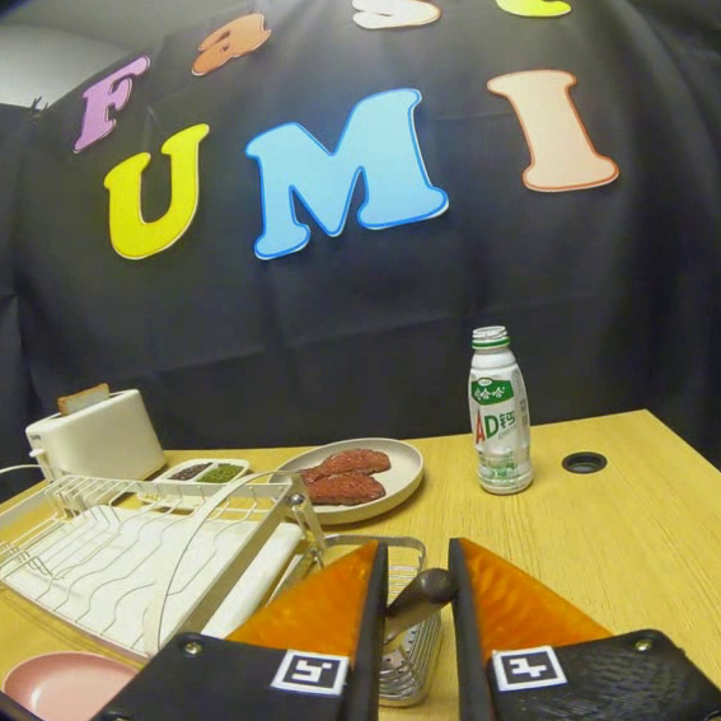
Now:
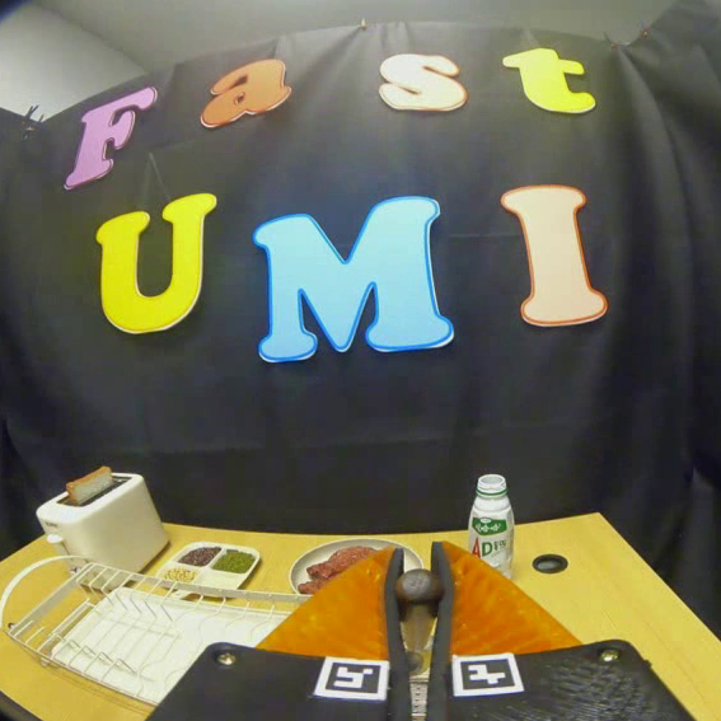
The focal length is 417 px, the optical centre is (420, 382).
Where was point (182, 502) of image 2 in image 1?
[186, 423]
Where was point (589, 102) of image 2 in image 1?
[564, 7]
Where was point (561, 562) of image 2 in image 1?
[600, 462]
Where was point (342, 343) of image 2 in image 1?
[334, 228]
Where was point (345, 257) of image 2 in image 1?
[332, 150]
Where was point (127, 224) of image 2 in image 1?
[130, 166]
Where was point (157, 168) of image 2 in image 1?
[155, 117]
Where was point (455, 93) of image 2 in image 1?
[429, 11]
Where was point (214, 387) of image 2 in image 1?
[213, 296]
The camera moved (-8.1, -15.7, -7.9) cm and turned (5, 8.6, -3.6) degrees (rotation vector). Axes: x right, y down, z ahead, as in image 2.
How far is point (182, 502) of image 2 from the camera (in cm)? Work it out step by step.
Same point in image 1: (186, 423)
Lens distortion: too large to triangulate
Estimated depth ≈ 71.7 cm
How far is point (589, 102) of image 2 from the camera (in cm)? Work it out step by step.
Same point in image 1: (564, 7)
Lens distortion: too large to triangulate
Estimated depth ≈ 65.6 cm
